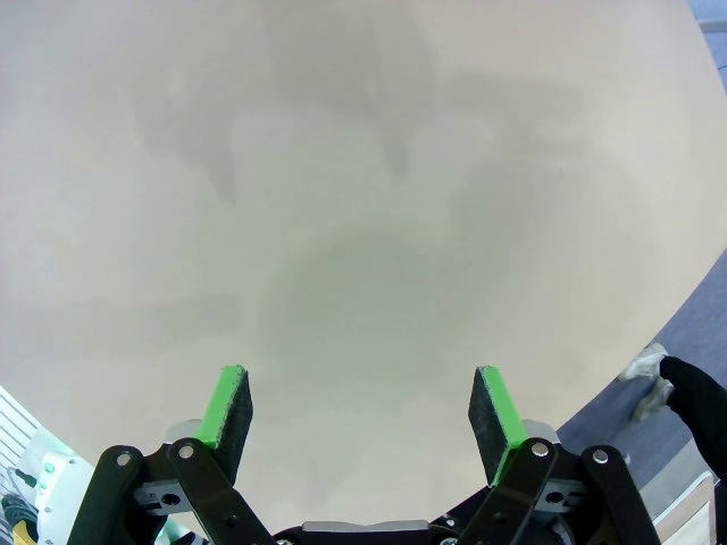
Work out how far the spot at (x=592, y=148) is from the camera's viewpoint. 0.227 m
Tell me the distance from the viewpoint to the spot at (x=627, y=493). 0.069 m
When you look at this photo, can you tell me which of the two, the spot at (x=27, y=309) or the spot at (x=323, y=492), is positioned farther away from the camera that took it? the spot at (x=323, y=492)
When you look at this photo, can you tell me which of the two, the spot at (x=156, y=395) or the spot at (x=186, y=164), is positioned farther away from the camera that took it? the spot at (x=156, y=395)
Need depth of the spot at (x=544, y=36) from the camera. 0.198 m
